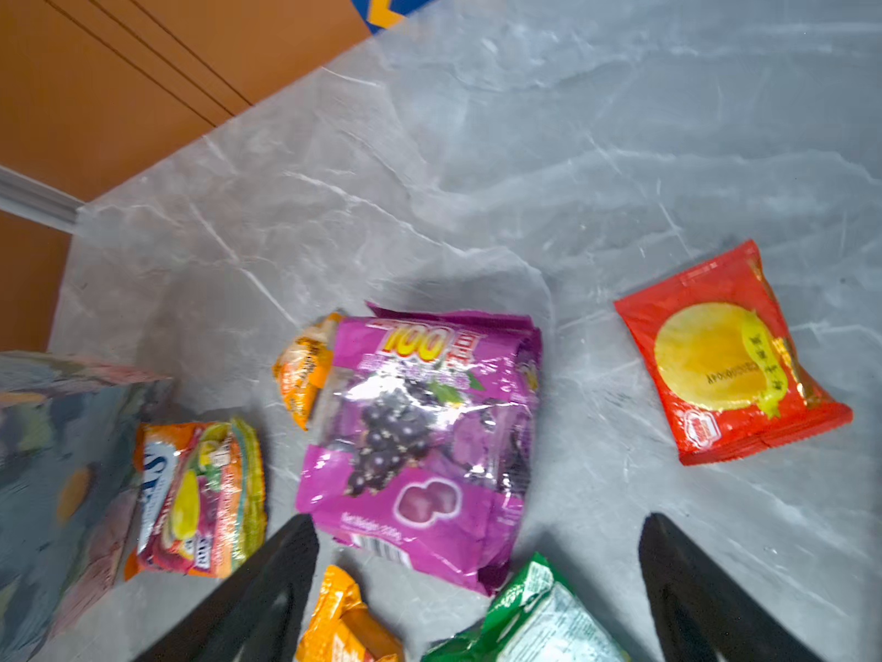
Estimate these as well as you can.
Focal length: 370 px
**Question:** If the red packet near column 744, row 403 tows the green packet near column 538, row 624 behind it, which way is the pair heading in the image, right or left?
**Answer:** right

**Question:** Splitting the image with a vertical line between the red packet near column 744, row 403 and the magenta pouch near column 417, row 458, is the magenta pouch near column 417, row 458 in the left or right part?
**Answer:** left

**Question:** Suppose the camera were aimed squarely at the small orange packet near column 343, row 635. Which way, right or left, should it pan to center the green packet near column 538, row 624?
**Answer:** right

